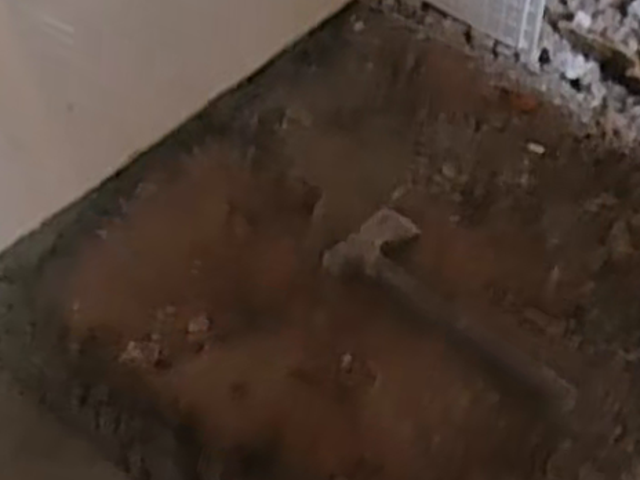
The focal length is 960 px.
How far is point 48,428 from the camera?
80.4cm

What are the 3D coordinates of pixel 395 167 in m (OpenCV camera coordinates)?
(0.080, -0.073, 0.991)

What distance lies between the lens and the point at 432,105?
104.4cm

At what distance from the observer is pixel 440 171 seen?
3.221ft

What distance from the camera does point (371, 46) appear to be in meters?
1.114

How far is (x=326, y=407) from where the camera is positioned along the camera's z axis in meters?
0.821

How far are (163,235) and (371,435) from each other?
12.25 inches

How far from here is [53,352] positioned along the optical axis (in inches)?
34.16

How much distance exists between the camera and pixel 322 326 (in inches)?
34.79

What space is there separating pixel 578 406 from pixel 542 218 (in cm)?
22.2

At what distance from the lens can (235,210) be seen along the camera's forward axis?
0.985 metres

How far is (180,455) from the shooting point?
785 millimetres

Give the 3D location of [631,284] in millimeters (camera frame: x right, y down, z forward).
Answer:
(284, 41, 848)

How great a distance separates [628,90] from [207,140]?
18.43 inches

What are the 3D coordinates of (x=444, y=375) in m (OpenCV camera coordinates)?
(0.111, 0.119, 0.830)

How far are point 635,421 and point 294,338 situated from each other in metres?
0.311

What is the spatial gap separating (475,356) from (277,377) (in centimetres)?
17.4
